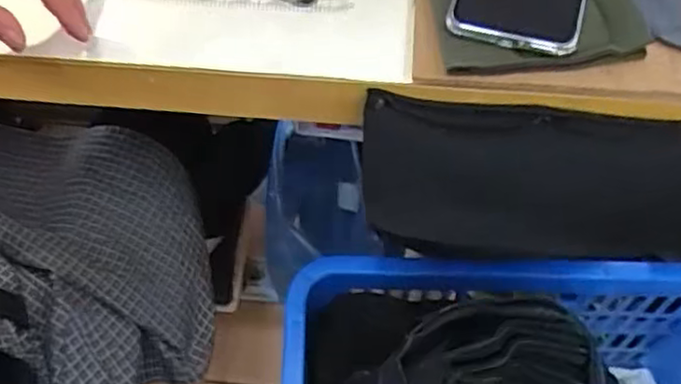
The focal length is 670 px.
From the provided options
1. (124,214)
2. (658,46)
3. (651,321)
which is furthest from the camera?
(651,321)

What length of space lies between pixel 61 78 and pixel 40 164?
194 mm

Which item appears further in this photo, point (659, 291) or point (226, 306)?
point (226, 306)

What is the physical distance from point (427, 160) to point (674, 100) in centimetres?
15.3

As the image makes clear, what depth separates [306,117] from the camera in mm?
468

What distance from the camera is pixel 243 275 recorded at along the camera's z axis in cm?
115.6

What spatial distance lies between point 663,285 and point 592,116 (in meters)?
0.223

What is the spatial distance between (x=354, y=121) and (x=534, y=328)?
0.176 meters

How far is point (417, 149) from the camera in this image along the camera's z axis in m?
0.455

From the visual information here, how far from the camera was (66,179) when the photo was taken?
587mm

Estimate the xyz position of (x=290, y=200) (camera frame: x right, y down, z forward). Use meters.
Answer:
(-0.053, 0.008, 0.704)

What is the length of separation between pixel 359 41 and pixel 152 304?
266 millimetres

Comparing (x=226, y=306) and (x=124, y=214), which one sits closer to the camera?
(x=124, y=214)

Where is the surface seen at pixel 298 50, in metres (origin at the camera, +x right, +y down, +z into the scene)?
(-0.031, -0.104, 0.489)

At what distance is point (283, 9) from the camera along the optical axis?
0.473 m

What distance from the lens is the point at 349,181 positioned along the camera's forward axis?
67.3 cm

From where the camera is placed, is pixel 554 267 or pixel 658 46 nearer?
pixel 658 46

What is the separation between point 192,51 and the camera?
1.639 ft

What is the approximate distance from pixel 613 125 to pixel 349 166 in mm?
273

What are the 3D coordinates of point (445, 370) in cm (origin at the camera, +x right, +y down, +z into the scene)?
(6.2, 10.8, 42.1)

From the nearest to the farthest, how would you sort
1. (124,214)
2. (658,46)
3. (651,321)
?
(658,46)
(124,214)
(651,321)

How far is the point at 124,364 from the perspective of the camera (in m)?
0.515

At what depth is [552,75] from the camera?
0.429 m
